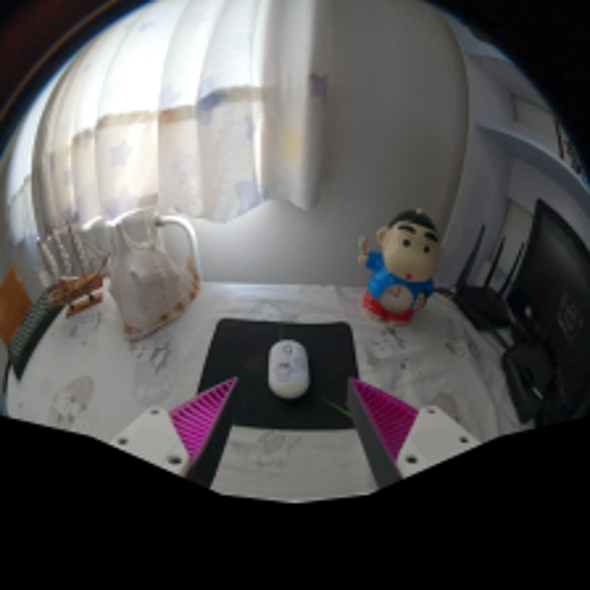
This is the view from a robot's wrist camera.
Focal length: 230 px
If the photo were rotated 90 degrees clockwise, would the cartoon figure toy near (x=401, y=285) appear below or above the small white mouse near (x=288, y=359)? Below.
Does moving the cartoon figure toy near (x=401, y=285) to the image centre require decreasing its x-coordinate? Yes.
